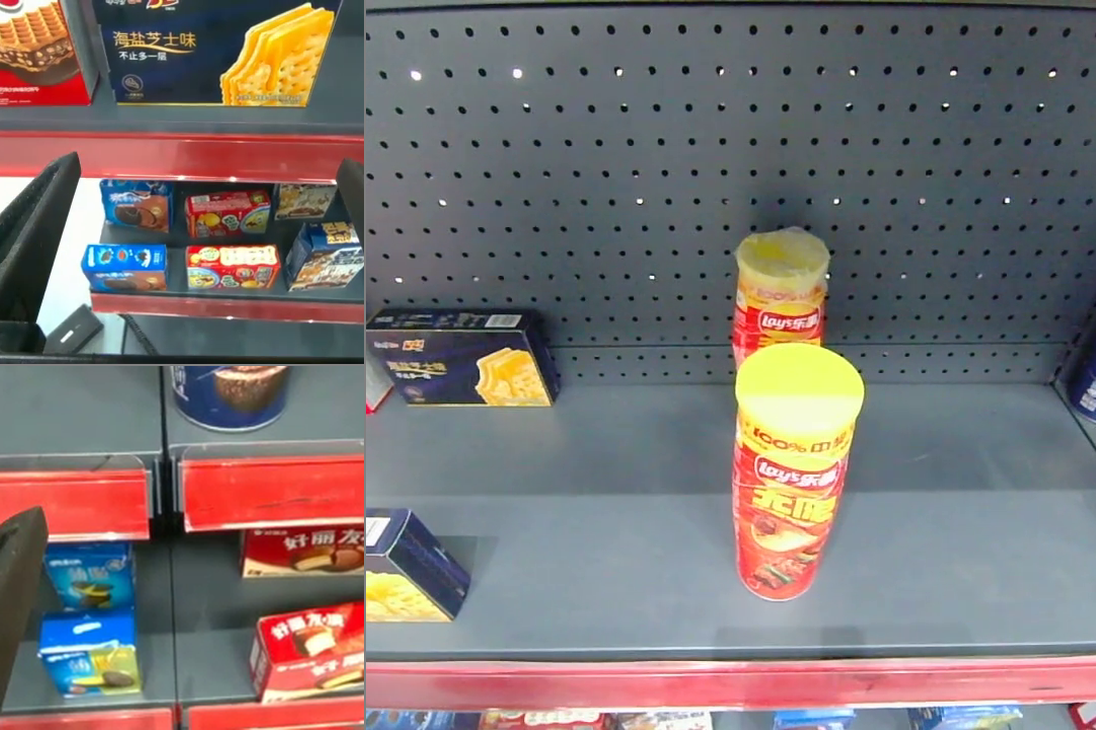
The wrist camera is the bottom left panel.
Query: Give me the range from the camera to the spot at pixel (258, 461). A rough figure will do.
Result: 269 millimetres.
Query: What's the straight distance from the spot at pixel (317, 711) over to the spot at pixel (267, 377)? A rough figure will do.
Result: 431 millimetres.
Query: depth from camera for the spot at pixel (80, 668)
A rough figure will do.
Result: 512 millimetres.
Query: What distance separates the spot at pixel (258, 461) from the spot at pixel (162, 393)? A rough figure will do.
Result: 73 millimetres.
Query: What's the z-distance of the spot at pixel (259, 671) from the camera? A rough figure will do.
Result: 533 millimetres.
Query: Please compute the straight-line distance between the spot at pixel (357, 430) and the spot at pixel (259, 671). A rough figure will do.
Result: 327 millimetres.
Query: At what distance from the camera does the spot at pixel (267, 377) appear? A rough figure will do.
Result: 251 millimetres.
